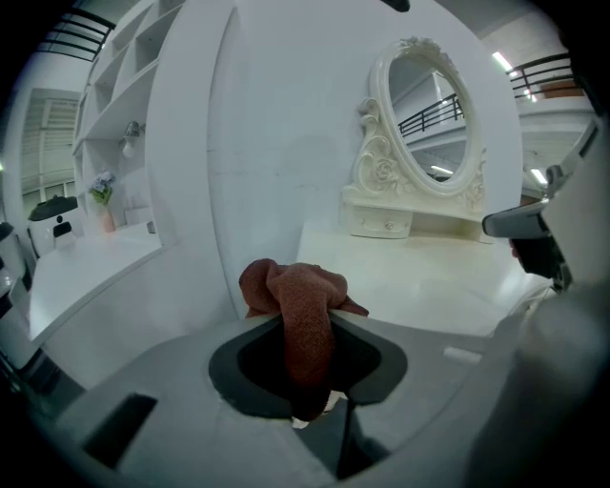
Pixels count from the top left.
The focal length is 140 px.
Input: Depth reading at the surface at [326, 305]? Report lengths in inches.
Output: 3.9 inches
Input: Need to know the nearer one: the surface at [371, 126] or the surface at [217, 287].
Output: the surface at [371, 126]
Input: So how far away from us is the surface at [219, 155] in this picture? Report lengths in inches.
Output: 16.9 inches
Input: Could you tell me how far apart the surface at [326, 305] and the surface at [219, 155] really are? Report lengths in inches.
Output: 22.8 inches
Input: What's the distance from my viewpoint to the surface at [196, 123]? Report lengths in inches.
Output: 13.0 inches
